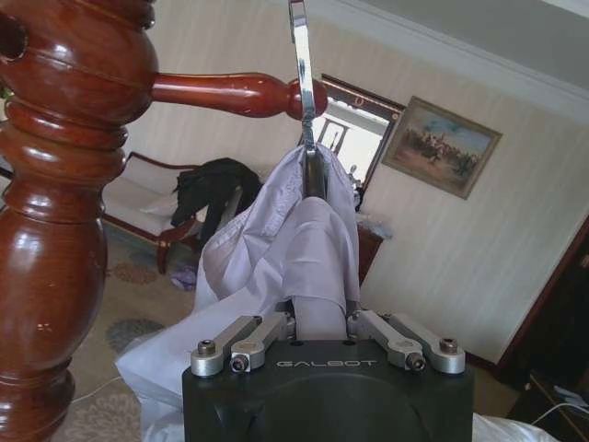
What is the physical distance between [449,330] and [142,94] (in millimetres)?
3721

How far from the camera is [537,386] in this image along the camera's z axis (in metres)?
2.07

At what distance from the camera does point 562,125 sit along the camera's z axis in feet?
9.71

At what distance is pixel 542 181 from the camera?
3066 millimetres

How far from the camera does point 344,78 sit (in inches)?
121.52

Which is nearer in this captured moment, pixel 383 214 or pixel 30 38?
pixel 30 38

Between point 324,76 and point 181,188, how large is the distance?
4.922 feet

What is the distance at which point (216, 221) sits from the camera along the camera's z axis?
2592 mm

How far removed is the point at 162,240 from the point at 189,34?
183.9 cm

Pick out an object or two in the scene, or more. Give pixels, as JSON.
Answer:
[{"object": "clothes hanger", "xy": [303, 74]}]

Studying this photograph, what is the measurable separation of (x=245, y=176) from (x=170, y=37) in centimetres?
156.3

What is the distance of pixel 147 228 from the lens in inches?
108.21

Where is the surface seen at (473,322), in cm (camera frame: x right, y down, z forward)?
(166.3, 91.2, 338.6)

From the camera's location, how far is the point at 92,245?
25.3 cm

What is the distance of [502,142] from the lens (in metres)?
3.04

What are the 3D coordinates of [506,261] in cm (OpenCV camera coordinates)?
(188.9, 31.8, 323.7)

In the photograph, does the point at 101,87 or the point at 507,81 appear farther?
the point at 507,81
